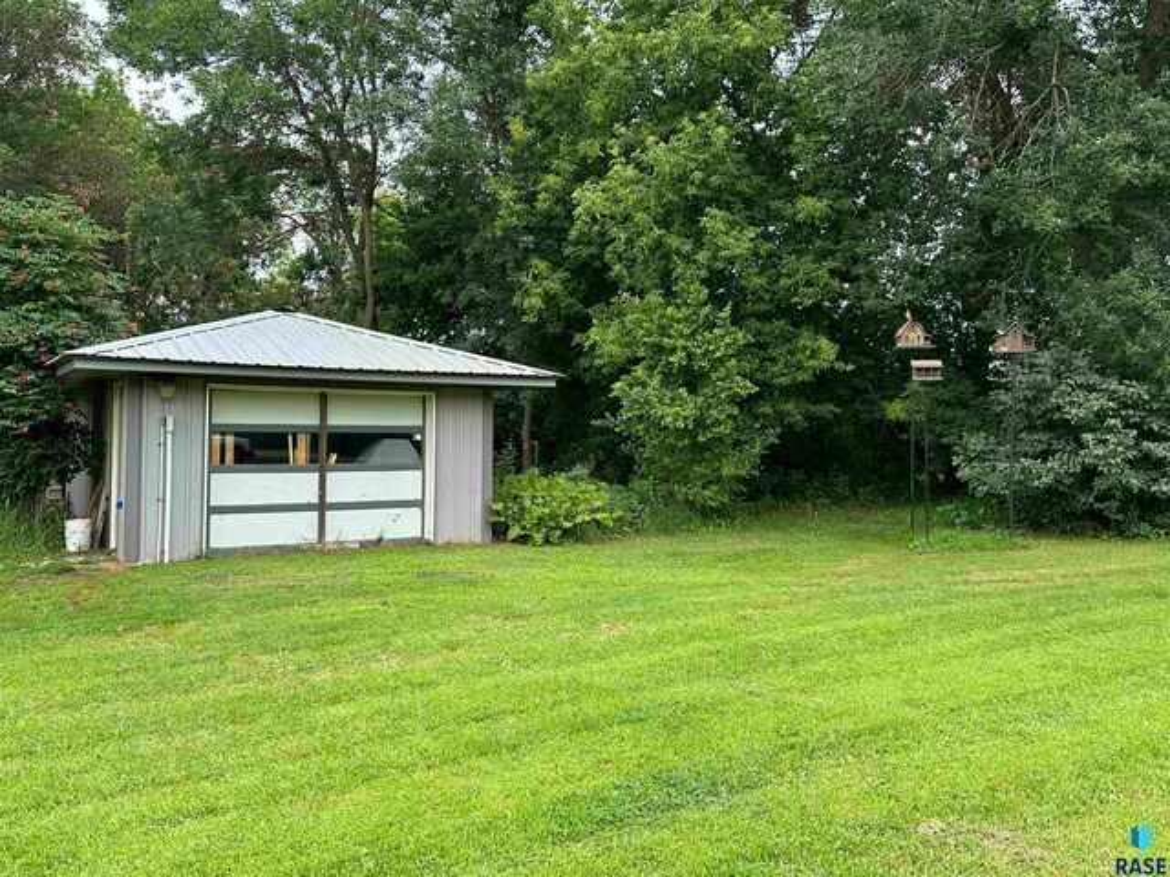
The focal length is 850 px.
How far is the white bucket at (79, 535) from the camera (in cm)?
913.3
